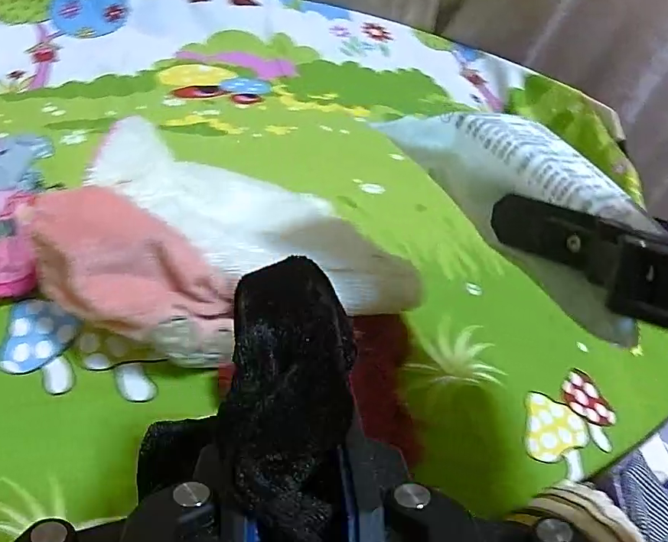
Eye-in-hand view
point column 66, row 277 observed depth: 183 millimeters
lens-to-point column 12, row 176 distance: 252 millimeters
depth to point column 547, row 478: 267 millimeters
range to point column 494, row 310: 355 millimeters
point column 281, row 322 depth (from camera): 96 millimeters
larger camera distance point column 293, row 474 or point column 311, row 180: point column 311, row 180
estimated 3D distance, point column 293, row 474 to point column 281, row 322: 31 millimeters
